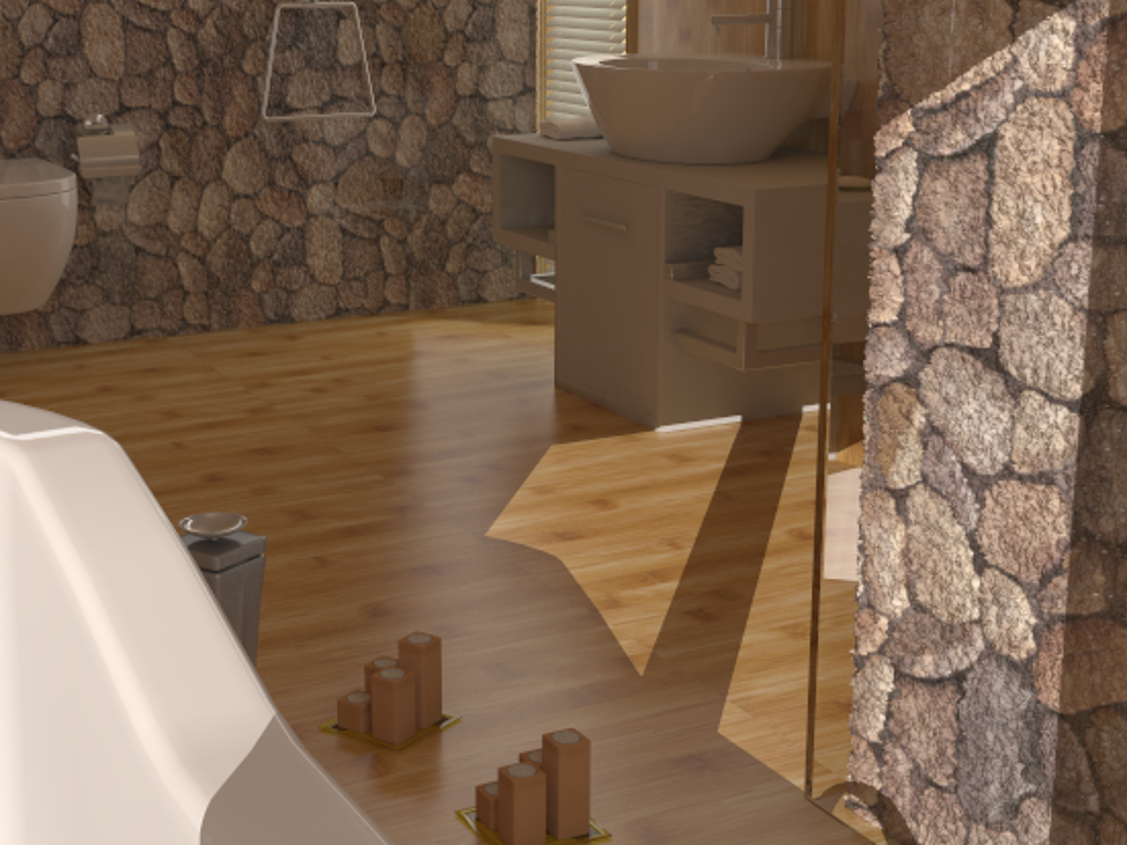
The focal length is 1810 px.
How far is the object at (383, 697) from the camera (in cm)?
247.8
